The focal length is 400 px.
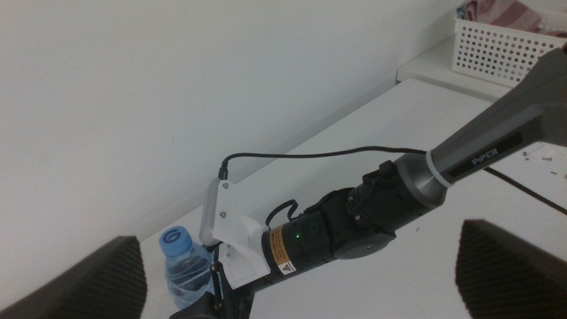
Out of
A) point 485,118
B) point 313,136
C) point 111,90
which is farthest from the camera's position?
point 313,136

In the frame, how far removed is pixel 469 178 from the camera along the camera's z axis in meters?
0.684

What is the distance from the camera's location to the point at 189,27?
579 mm

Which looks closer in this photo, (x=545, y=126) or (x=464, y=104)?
(x=545, y=126)

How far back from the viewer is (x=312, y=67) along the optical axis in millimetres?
782

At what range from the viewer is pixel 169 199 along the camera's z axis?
69.9cm

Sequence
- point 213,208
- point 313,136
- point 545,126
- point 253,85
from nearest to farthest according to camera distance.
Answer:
point 545,126 → point 213,208 → point 253,85 → point 313,136

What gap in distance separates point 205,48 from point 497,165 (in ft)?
1.733

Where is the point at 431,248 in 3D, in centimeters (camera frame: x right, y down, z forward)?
(20.8, 12.5, 58.1)

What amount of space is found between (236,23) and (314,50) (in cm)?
18.7

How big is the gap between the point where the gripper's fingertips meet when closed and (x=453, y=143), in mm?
270

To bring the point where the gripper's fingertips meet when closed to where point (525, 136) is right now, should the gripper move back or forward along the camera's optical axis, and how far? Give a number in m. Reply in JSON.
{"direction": "forward", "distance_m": 0.188}

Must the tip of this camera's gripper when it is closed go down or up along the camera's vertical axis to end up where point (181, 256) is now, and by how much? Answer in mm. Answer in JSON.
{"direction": "down", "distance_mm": 81}

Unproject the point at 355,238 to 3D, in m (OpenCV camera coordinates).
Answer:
(0.065, 0.074, 0.385)

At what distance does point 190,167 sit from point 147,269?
18.4 cm

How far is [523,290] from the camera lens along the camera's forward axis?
89 mm

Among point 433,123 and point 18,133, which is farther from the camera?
point 433,123

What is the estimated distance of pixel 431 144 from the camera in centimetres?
72.8

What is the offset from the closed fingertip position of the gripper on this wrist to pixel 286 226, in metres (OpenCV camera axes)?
(-0.005, 0.040, 0.310)

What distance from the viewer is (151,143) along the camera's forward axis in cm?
62.6

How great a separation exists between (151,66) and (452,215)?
19.74 inches

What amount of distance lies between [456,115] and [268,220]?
0.442 m

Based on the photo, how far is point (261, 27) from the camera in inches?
26.00

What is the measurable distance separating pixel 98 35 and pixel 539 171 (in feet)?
2.322

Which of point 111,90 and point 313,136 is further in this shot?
point 313,136

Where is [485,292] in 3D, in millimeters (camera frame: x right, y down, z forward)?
(51, 34, 105)

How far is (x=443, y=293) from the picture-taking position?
52.4 cm
